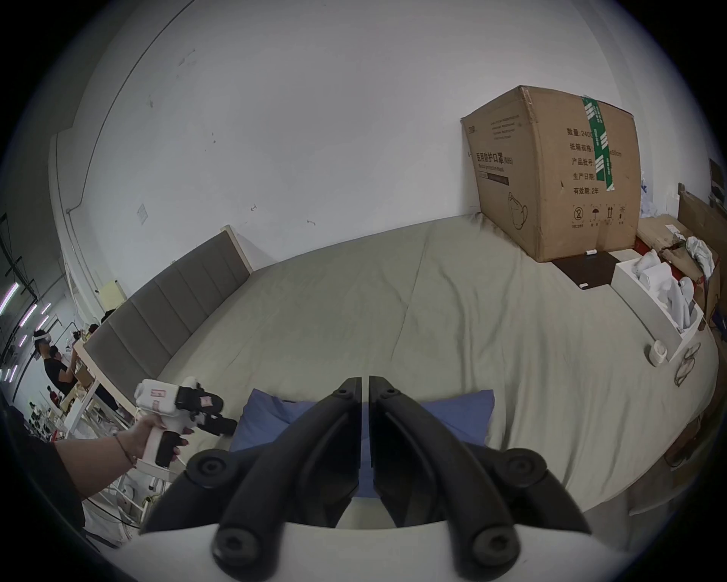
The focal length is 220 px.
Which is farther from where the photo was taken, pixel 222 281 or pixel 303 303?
pixel 222 281

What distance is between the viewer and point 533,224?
479 mm

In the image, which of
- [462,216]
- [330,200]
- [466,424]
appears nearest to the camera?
[466,424]

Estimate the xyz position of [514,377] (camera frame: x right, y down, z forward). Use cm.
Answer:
(24.9, 14.2, 27.8)

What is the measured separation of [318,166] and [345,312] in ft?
2.740

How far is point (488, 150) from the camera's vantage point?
2.049ft

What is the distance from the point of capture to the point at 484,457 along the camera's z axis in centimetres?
4.8

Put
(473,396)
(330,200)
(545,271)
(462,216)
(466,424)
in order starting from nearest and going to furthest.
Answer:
(466,424) < (473,396) < (545,271) < (462,216) < (330,200)

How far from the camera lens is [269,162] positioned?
3.283 ft

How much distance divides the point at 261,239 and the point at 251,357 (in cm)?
96.6

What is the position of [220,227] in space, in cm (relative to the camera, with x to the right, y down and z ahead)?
(-101.2, -45.4, 126.6)

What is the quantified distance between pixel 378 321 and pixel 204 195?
1500mm

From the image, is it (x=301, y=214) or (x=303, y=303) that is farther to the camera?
(x=301, y=214)

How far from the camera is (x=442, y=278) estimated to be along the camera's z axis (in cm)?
58.2

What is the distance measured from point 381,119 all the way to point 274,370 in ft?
3.686

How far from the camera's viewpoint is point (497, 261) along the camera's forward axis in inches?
22.20

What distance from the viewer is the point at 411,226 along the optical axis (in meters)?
1.068

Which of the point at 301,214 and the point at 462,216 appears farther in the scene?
the point at 301,214

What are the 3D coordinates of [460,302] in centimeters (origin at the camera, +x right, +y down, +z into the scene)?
(22.9, 2.8, 47.5)

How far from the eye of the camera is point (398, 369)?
38.2 centimetres

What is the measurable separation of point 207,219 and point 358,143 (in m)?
1.171

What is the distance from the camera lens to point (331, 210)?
1.125m

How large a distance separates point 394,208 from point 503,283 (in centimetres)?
75.1
